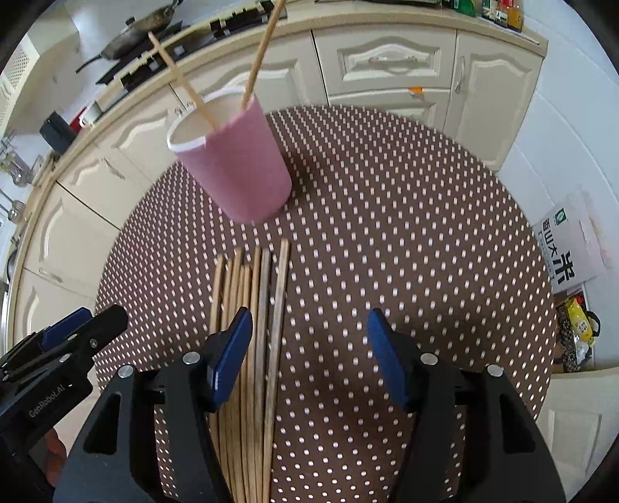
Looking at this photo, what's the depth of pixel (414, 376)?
Maybe 6.6 cm.
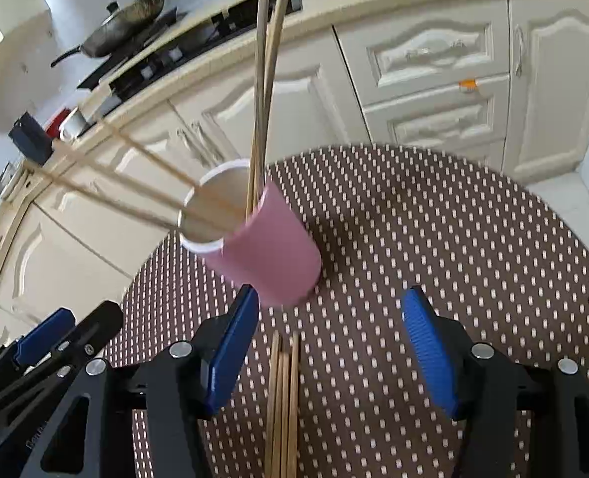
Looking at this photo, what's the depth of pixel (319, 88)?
Maybe 61.4 cm.
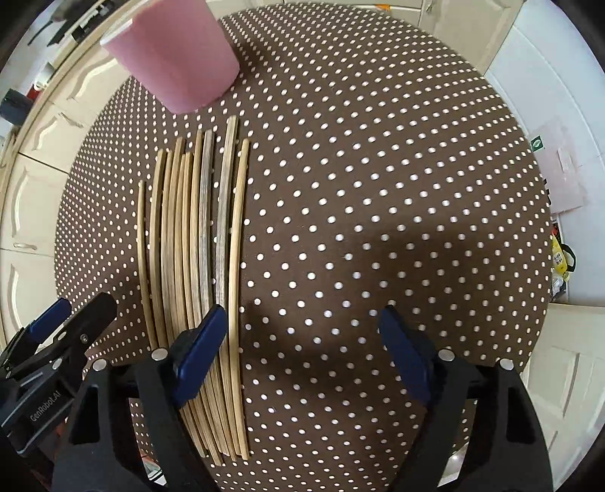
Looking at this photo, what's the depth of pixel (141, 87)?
Maybe 17.6 cm.
